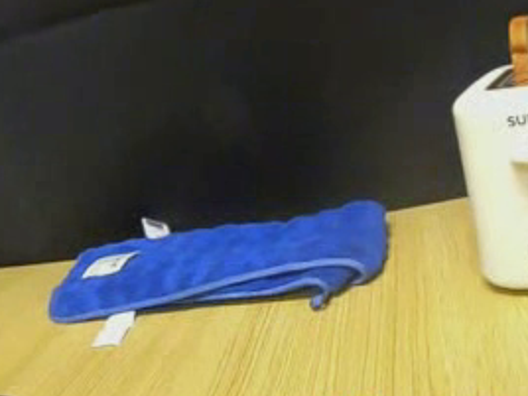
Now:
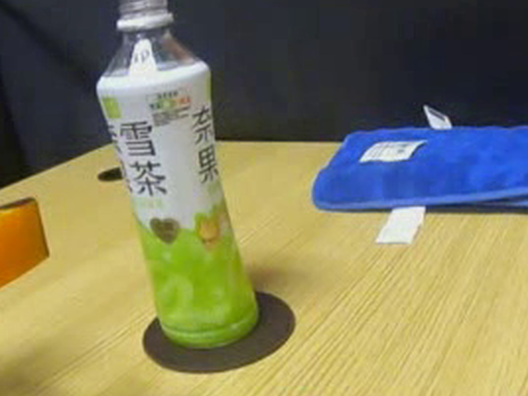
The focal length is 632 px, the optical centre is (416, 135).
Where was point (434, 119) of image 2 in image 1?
[151, 228]
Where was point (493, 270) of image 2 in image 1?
[176, 360]
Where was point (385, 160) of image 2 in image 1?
[100, 274]
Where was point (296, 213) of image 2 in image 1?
[35, 329]
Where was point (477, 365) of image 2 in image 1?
out of view
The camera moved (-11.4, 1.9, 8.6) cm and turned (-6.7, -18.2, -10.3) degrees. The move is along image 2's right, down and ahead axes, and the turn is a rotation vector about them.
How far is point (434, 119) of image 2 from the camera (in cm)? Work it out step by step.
In image 1: (151, 228)
Lens distortion: too large to triangulate
Depth ≈ 70.1 cm
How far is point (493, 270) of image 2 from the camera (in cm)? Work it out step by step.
In image 1: (176, 360)
Lens distortion: too large to triangulate
Depth ≈ 40.4 cm
